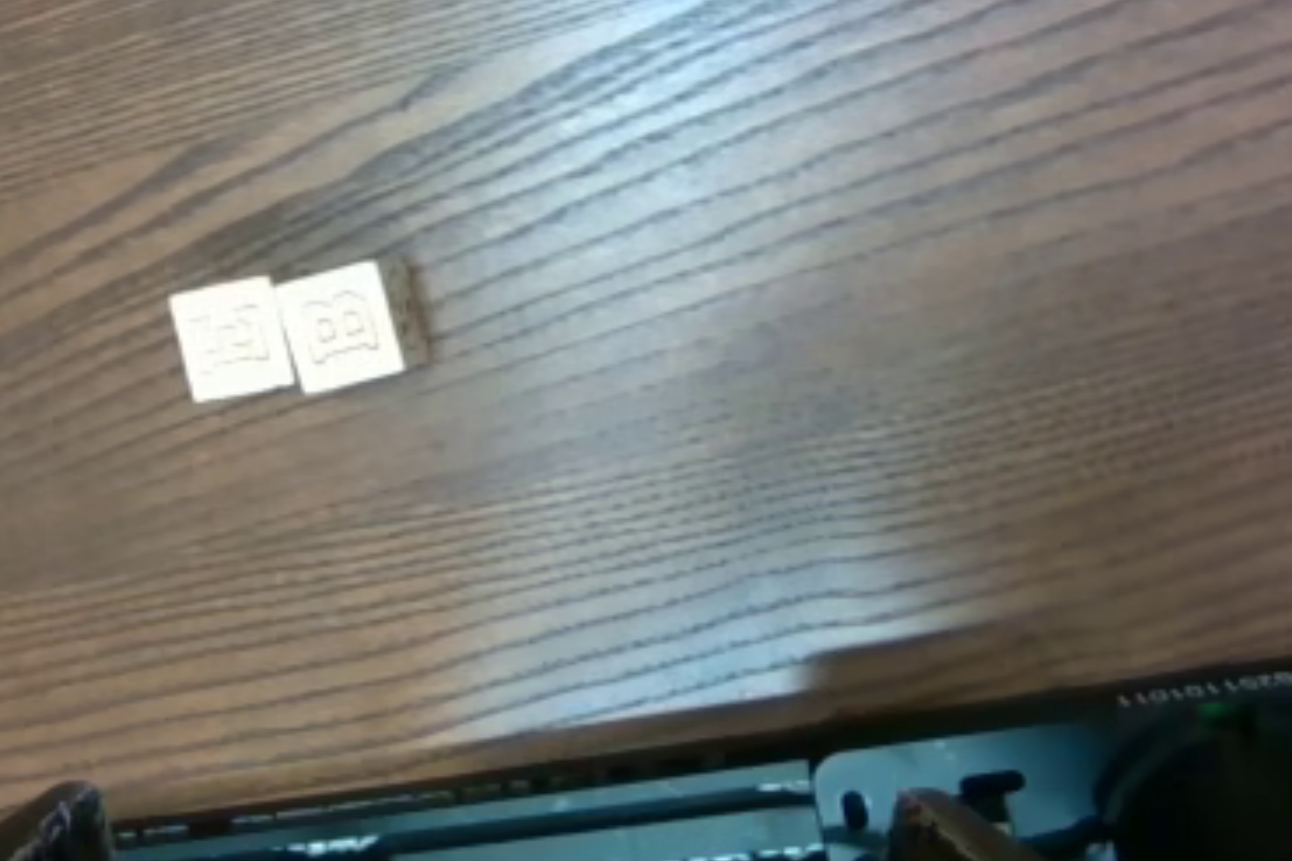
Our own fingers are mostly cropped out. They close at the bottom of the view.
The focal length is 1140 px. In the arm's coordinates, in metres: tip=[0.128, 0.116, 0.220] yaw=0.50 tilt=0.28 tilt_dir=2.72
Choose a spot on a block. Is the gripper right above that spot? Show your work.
Block: pixel (225, 316)
Where the gripper would land: (636, 386)
Gap right in the picture: about -0.110 m
Gap up in the picture: about 0.020 m
Picture right, in the arm's axes = (cos(yaw), sin(yaw)) = (cos(0.50), sin(0.50)) = (0.878, 0.479)
Picture up, in the arm's axes = (-sin(yaw), cos(yaw)) = (-0.479, 0.878)
Move = gap right * picture right + gap up * picture up = -0.110 * (0.878, 0.479) + 0.020 * (-0.479, 0.878) = (-0.106, -0.035) m
Goal = tip + move = (0.128, 0.116) + (-0.106, -0.035) = (0.022, 0.081) m
Distance to move = sqrt((-0.106)^2 + (-0.035)^2) = 0.112 m
Lined up (within 0.02 m)? 0.112 >= 0.02, so no
